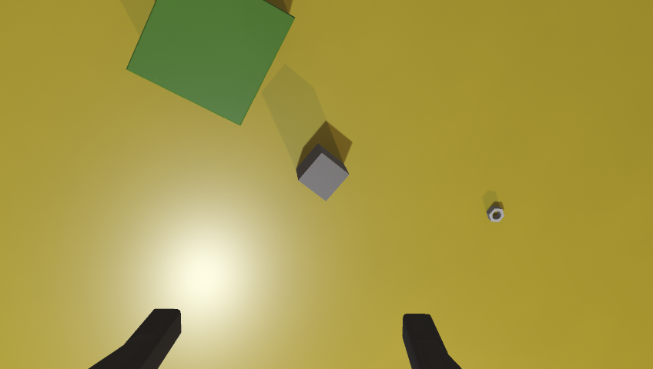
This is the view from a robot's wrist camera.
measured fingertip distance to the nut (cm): 24.4
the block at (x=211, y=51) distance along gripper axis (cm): 11.2
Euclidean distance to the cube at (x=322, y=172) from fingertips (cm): 16.9
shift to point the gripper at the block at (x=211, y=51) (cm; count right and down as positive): -4.5, -8.3
